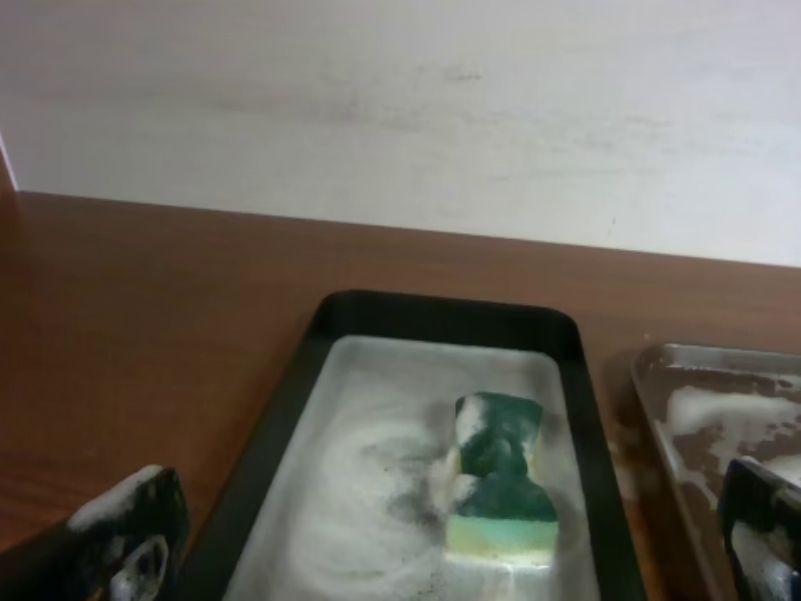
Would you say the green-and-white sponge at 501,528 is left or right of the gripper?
right
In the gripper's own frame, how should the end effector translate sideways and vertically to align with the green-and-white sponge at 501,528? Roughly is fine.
1 in right, 5 in down
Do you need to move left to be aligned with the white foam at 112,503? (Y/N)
Y
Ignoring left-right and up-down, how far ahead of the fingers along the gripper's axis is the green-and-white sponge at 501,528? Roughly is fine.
4 in
